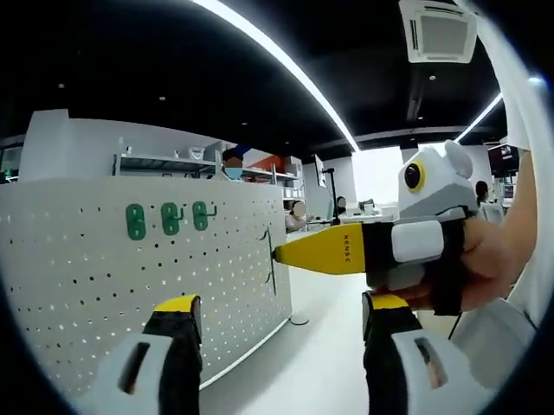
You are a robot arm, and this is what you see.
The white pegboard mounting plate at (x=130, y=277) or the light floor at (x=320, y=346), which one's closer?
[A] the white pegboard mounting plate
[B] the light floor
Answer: [A]
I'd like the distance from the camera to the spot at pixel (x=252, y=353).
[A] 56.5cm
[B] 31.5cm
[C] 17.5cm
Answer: [B]
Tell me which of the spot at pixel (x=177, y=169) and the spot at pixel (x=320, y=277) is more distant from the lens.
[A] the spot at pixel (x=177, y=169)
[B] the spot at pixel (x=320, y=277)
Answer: [A]
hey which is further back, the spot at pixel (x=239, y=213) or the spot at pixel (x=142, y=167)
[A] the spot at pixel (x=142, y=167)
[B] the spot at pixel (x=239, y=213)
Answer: [A]
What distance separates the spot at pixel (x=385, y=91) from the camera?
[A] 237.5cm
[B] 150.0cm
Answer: [A]
